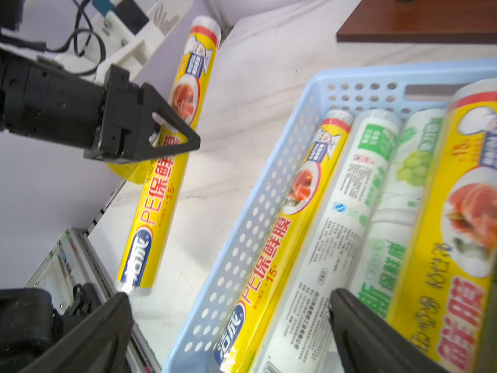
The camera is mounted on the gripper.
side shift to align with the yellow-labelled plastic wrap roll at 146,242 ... left: 8 centimeters
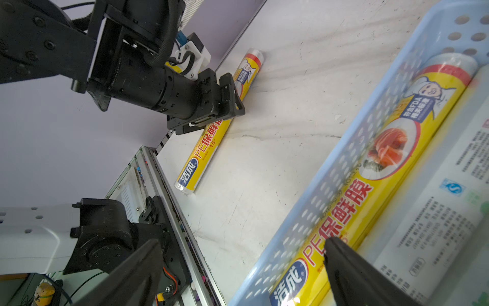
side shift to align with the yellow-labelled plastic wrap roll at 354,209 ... right: 11 centimeters
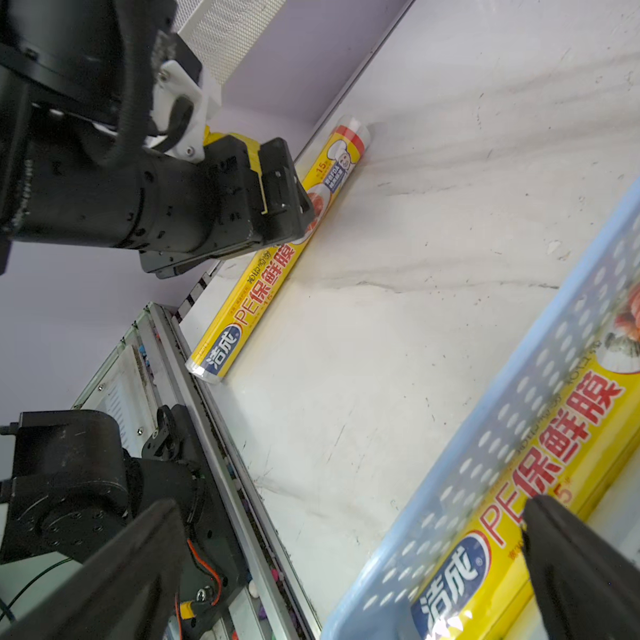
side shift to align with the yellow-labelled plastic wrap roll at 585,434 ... right: 11 centimeters
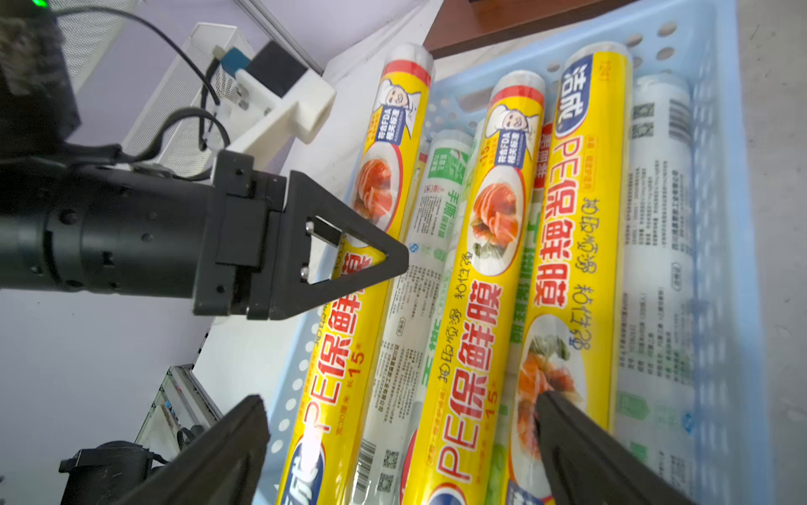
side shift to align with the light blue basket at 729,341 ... right: 11 centimeters
